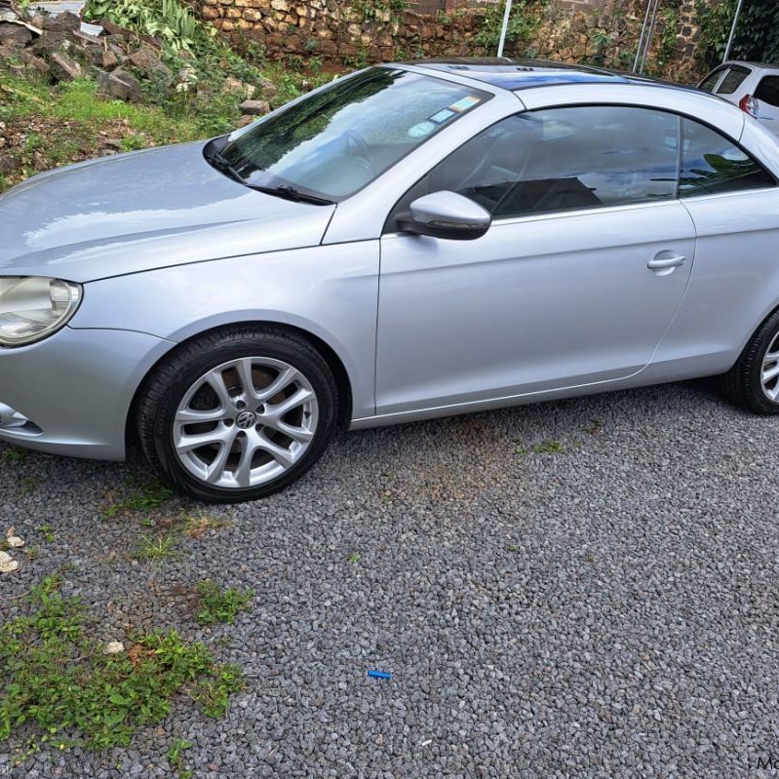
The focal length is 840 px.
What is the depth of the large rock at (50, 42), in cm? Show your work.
Edge pixels: (35, 41), (67, 41)
True size ~ 33.9 cm
Size in the image = 67 - 35 = 32 px
Depth = focal length * true size / size in the image = 840 * 33.9 / 32 = 889.9 cm
